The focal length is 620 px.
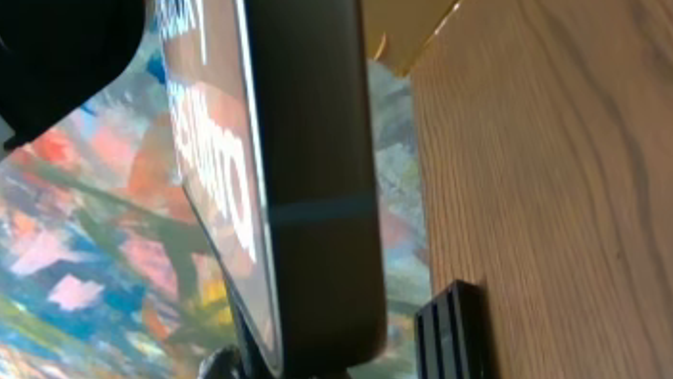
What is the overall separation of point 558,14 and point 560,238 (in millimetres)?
196

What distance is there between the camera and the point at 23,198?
3.287 ft

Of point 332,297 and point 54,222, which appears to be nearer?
point 332,297

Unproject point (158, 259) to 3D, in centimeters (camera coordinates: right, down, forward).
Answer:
(-32.4, 12.7, 110.2)

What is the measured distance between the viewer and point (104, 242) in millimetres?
1074

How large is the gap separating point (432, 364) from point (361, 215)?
43.9 cm

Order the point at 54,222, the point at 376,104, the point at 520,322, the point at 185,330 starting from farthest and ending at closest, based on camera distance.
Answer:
the point at 185,330, the point at 54,222, the point at 376,104, the point at 520,322

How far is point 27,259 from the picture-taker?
1.124 metres

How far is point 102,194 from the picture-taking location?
3.230ft

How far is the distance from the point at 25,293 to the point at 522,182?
107.0cm

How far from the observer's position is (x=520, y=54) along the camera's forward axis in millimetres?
551

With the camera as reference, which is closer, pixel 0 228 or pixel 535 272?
pixel 535 272

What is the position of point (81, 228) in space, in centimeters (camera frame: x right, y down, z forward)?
(-44.9, 7.0, 105.1)

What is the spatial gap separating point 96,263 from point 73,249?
5.0 cm

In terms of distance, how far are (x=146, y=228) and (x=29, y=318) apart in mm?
453

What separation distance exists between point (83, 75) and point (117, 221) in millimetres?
889

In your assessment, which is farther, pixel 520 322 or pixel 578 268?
pixel 520 322

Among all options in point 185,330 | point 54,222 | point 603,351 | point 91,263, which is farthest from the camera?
point 185,330

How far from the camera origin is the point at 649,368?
340 mm

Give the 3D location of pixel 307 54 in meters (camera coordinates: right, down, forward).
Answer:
(-0.003, -0.011, 0.052)

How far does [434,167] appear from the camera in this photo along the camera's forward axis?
0.625 m

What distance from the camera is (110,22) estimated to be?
0.623 ft

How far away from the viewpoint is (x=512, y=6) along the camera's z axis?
588 mm
